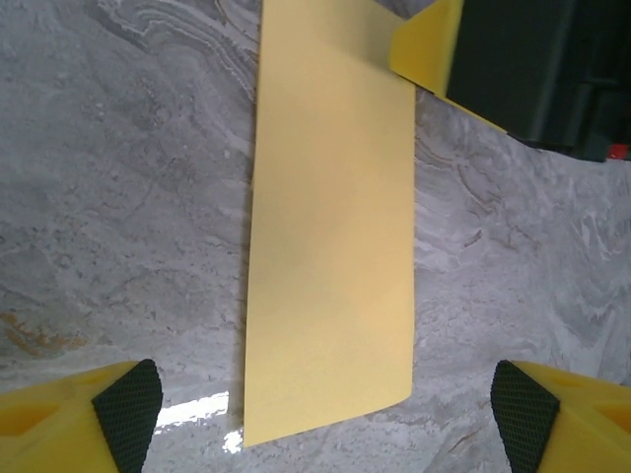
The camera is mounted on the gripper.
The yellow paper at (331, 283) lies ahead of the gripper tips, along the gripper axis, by 76 mm.
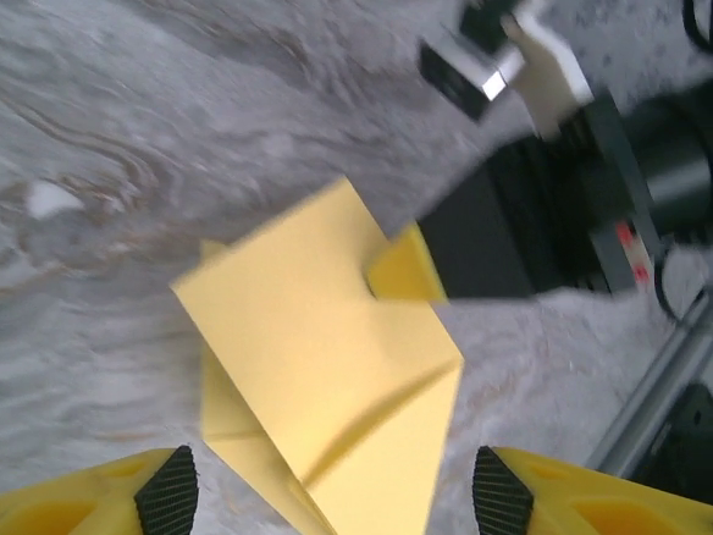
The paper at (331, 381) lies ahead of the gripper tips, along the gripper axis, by 101 mm.
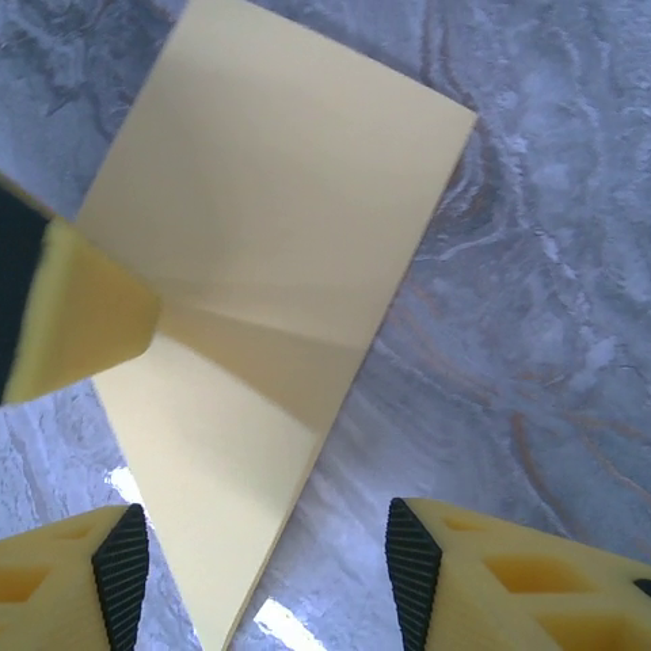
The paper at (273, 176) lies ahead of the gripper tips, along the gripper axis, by 118 mm.
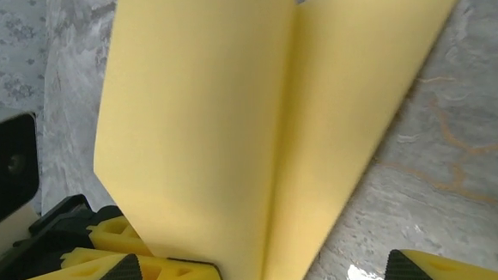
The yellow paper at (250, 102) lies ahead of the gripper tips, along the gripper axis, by 52 mm.
